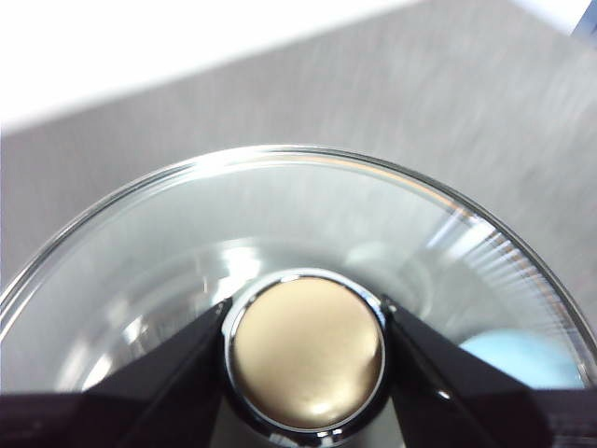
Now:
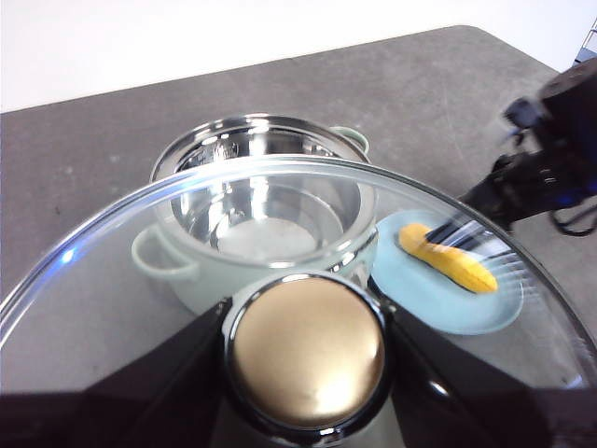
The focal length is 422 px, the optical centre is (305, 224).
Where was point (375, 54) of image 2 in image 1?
[373, 35]
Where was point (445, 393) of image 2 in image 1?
on the gripper
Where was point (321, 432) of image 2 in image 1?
moved
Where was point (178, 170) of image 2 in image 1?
hidden
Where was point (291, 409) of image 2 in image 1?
moved
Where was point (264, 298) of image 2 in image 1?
moved
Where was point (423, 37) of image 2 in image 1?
[432, 5]
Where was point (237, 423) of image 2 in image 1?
on the gripper
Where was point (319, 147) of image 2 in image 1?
hidden
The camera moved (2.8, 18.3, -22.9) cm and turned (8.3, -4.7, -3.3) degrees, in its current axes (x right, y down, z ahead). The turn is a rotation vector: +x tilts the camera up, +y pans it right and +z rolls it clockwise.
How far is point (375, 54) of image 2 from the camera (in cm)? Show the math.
In image 1: (373, 35)
Lens distortion: small
With the camera's turn undone = (373, 35) rotated by (-8.3, 4.7, 3.3) degrees = (413, 107)
Disparity in y = 107 − 54 = 53 px
Pixels from centre = 107 − 224 = -117 px
Depth = (focal length × move down − pixels from centre × move ahead) ÷ disparity = (422 × 18.3 − (-117) × (-22.9)) ÷ 53 = (7722.6 − 2679.3) ÷ 53 = 5043.3 ÷ 53 = 95.2 cm
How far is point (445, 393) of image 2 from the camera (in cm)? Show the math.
In image 1: it moves with the camera, so can't triangulate
Depth by eye ≈ 8.1 cm
